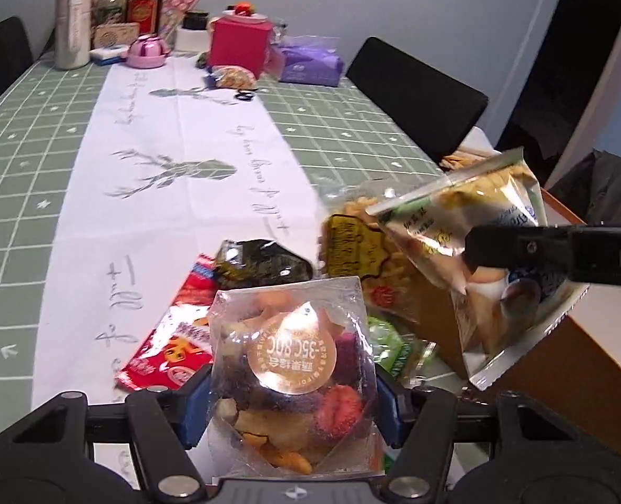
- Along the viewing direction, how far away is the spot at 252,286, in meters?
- 0.315 meters.
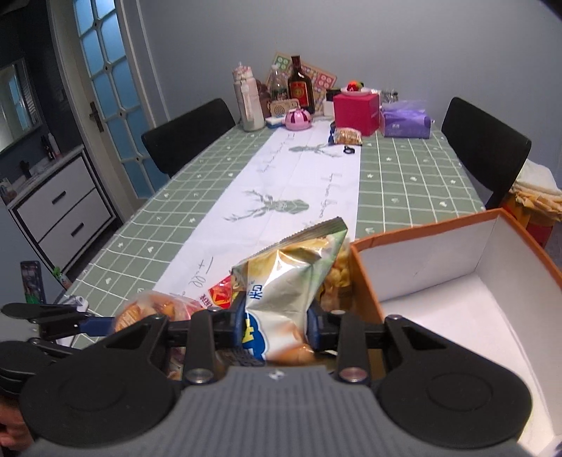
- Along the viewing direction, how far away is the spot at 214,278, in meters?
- 0.387 meters.
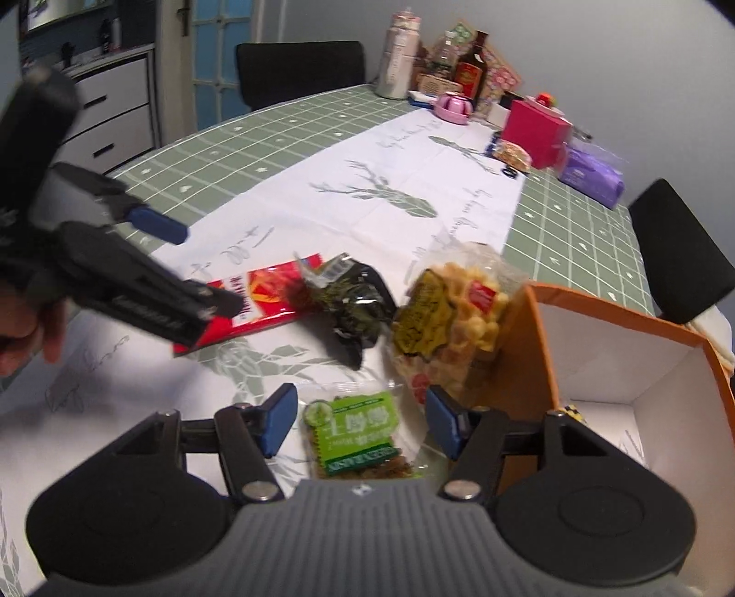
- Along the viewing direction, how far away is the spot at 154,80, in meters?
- 1.309 meters.
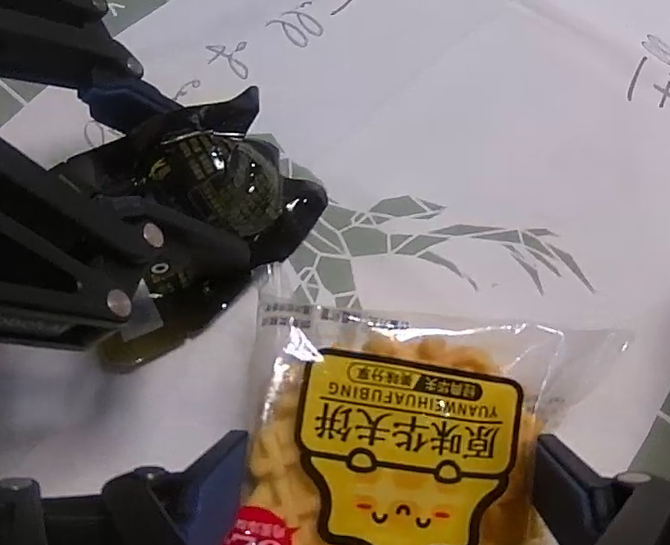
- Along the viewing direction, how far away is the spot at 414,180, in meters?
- 0.231 meters.
